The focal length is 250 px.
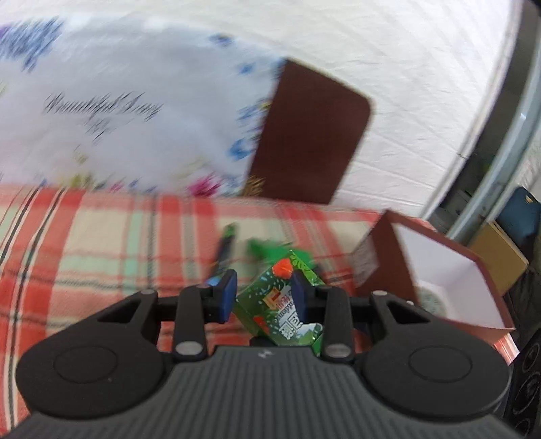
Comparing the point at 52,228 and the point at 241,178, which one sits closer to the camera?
the point at 52,228

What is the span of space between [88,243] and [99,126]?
5.80 inches

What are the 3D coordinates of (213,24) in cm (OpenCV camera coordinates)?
(-6.3, -24.4, 24.4)

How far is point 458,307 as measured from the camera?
0.36 meters

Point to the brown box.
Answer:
(449, 273)

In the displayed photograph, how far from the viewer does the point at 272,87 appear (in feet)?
1.02

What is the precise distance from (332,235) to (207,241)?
0.673ft

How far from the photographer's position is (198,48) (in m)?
0.25

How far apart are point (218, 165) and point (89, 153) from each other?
190mm

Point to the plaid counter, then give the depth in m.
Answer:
(101, 243), 0.237 m

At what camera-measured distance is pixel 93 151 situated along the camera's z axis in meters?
0.27

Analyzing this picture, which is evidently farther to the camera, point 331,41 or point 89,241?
point 331,41

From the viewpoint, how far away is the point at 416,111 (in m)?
0.45

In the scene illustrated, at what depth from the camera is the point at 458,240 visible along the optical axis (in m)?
1.02

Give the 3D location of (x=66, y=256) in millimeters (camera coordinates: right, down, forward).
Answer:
(-206, 39, 204)

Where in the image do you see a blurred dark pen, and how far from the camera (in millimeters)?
[225, 250], 289 millimeters

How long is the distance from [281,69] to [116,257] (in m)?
0.31

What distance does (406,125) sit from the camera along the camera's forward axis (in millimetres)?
462

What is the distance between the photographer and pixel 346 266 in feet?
1.16

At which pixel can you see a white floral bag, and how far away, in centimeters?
(118, 111), 25.6 centimeters

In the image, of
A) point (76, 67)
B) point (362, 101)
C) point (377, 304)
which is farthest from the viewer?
point (362, 101)

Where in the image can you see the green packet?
[282,305]
